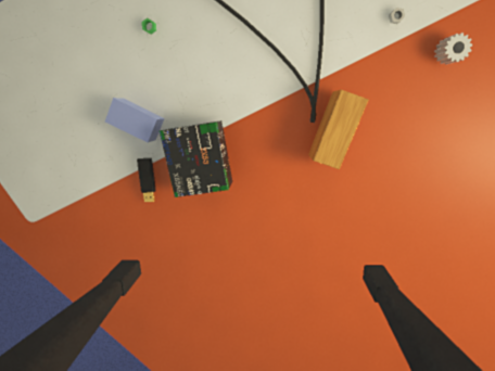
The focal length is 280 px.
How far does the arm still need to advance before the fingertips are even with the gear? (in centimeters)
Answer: 21.0 cm.
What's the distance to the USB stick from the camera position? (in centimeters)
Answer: 33.1 cm.
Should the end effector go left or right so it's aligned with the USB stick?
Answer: Left.
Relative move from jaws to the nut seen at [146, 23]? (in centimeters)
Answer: 12.6 cm to the left; 15.5 cm up; 21.0 cm forward.
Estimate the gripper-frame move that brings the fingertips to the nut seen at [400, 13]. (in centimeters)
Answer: 13.9 cm to the right; 16.3 cm up; 21.6 cm forward.
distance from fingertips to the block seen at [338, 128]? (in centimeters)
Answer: 20.1 cm.
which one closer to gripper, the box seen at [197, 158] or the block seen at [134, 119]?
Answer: The box.
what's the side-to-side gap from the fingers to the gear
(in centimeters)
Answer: 20.1 cm to the right.
